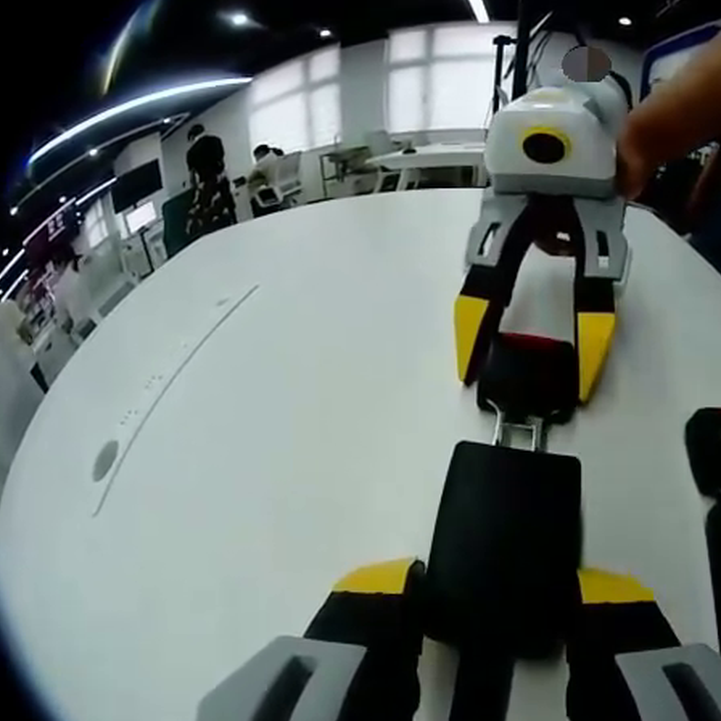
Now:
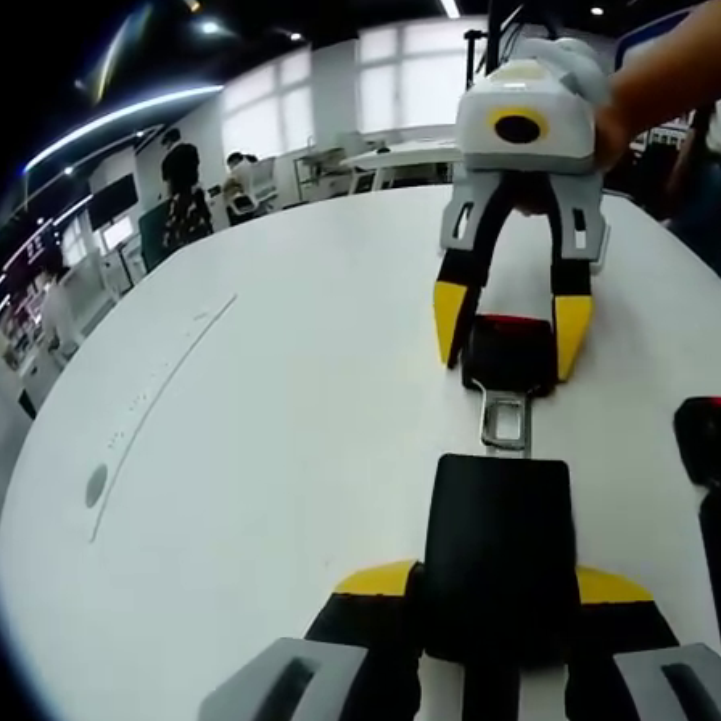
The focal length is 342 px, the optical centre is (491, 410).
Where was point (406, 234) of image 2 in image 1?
[429, 235]
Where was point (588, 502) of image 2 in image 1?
[596, 508]
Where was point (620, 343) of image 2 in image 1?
[636, 354]
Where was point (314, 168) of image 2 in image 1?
[340, 165]
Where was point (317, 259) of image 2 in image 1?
[341, 256]
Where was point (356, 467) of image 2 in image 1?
[370, 460]
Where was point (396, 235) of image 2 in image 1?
[420, 236]
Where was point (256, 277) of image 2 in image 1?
[279, 270]
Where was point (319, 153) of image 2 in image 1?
[345, 150]
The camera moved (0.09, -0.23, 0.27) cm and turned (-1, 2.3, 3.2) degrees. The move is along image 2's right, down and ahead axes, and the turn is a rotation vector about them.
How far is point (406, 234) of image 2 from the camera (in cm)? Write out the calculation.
In image 1: (429, 235)
Lens distortion: too large to triangulate
Depth ≈ 37.2 cm
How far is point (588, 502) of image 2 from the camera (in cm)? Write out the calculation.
In image 1: (596, 508)
Lens distortion: small
Without the rotation = (596, 508) rotated by (1, -2.3, -3.2) degrees = (586, 495)
Shift in y = 495 - 502 = -7 px, too small to triangulate
Depth ≈ 14.6 cm
